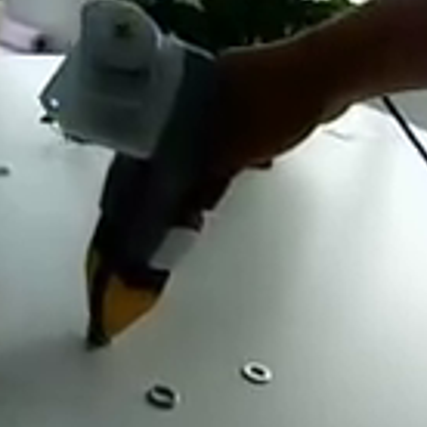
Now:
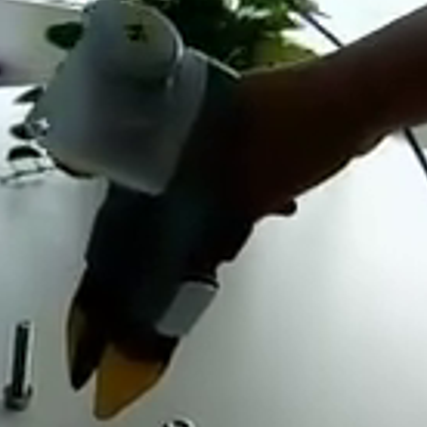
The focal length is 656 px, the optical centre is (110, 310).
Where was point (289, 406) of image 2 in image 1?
[355, 365]
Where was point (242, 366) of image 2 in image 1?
[310, 325]
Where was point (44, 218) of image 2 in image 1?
hidden
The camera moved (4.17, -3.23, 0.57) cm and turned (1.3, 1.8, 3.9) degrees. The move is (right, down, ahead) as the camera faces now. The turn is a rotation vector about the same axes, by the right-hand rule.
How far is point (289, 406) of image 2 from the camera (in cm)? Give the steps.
In image 1: (355, 365)
Lens distortion: too large to triangulate
Depth ≈ 48.3 cm
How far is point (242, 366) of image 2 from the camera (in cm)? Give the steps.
In image 1: (310, 325)
Lens distortion: too large to triangulate
Depth ≈ 52.4 cm
